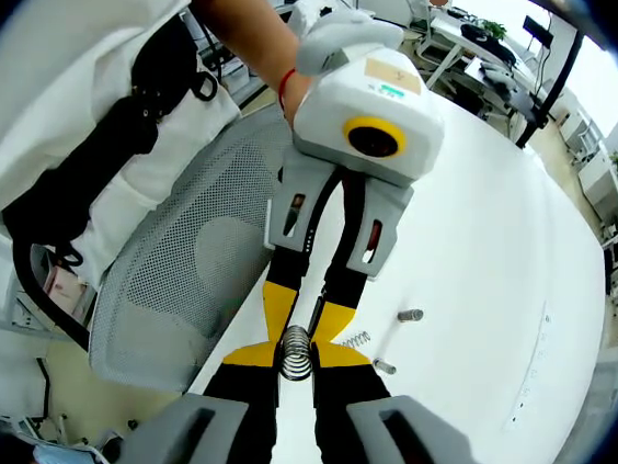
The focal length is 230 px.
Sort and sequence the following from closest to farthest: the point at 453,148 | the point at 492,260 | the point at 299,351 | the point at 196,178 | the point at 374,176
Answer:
1. the point at 299,351
2. the point at 374,176
3. the point at 196,178
4. the point at 492,260
5. the point at 453,148

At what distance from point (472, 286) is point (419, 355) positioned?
0.152 meters

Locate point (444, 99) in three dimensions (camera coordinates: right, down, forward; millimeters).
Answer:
(406, -392, 516)

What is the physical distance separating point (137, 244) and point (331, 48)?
0.874 feet

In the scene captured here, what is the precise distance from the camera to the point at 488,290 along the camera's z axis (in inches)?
12.26

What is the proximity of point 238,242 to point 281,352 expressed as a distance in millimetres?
252

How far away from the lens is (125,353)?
186 mm

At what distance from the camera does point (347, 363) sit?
0.266ft

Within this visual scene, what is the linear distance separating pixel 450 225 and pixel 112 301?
520 millimetres

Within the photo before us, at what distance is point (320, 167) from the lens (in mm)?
138

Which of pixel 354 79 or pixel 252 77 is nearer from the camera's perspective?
pixel 354 79

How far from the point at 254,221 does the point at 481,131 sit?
644 millimetres

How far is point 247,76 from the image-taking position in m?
1.395

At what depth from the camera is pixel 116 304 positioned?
0.190 metres

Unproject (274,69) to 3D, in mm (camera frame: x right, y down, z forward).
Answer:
(-31, -154, 178)

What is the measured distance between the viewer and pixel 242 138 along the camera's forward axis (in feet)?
0.915

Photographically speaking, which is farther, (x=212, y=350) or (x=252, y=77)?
(x=252, y=77)

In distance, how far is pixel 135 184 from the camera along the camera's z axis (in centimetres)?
15.2

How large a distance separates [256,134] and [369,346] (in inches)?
13.04

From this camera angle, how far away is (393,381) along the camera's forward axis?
267 mm

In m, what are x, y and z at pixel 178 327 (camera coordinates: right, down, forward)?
(-0.181, 0.133, 0.265)

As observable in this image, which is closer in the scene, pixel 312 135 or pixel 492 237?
pixel 312 135

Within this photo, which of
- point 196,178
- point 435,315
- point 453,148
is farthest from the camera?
point 453,148
